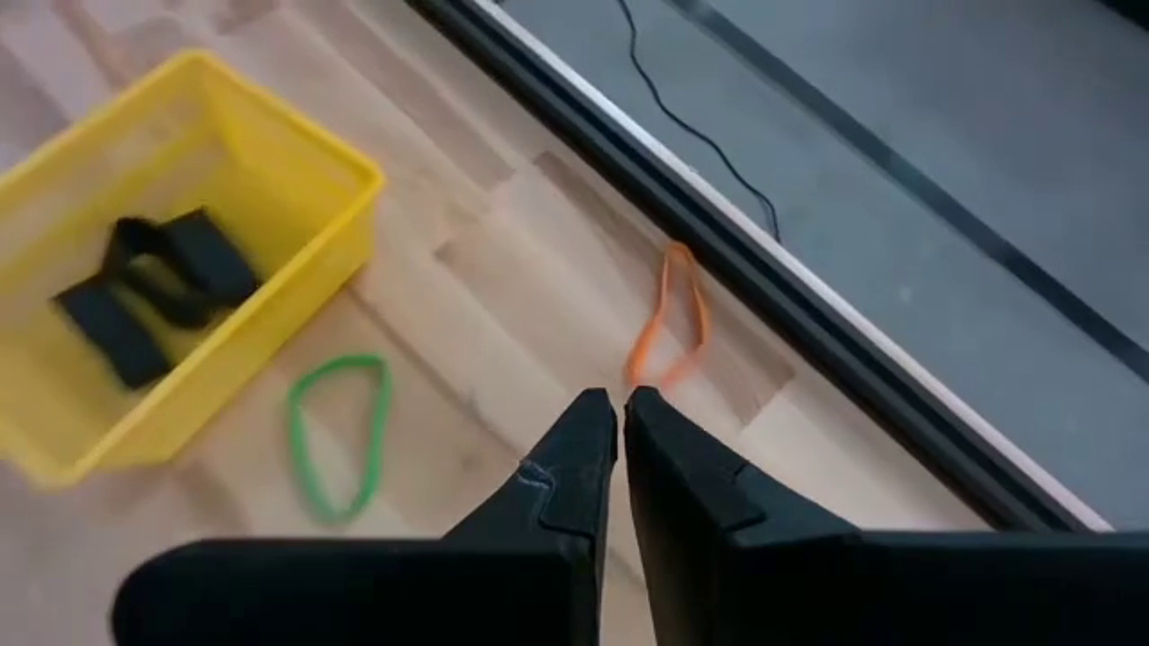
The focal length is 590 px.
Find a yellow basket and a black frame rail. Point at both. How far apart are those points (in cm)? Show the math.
Yellow basket: pixel (342, 171), depth ≈ 24.7 cm
Black frame rail: pixel (789, 286), depth ≈ 28.2 cm
Gap in the image plane ≈ 20.7 cm
Depth gap = 28.2 - 24.7 = 3.5 cm
Straight-line distance = √(gap in the image plane² + depth gap²) = √(20.7² + 3.5²) = 21.0 cm
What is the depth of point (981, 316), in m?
1.306
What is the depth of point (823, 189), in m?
1.396
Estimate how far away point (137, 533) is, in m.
0.227
